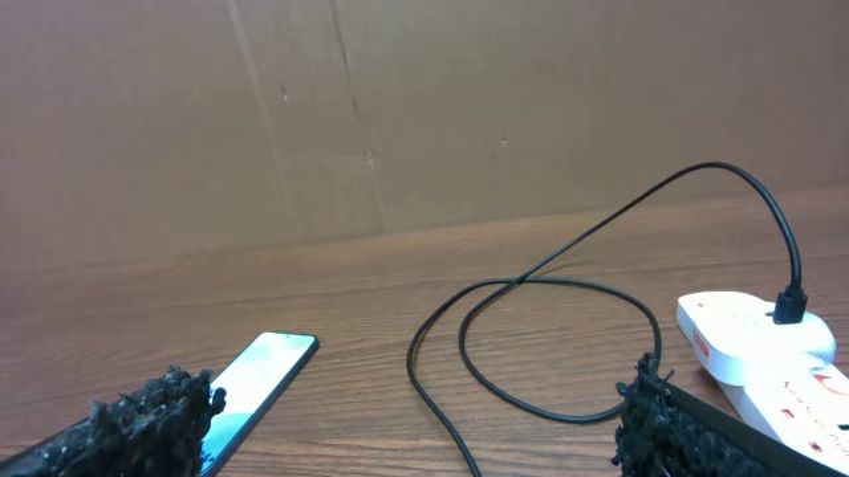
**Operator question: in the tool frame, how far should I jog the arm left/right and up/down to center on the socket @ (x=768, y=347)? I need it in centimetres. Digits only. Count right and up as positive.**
(+21.3, -10.0)

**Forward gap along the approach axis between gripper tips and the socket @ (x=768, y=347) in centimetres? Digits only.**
14.0

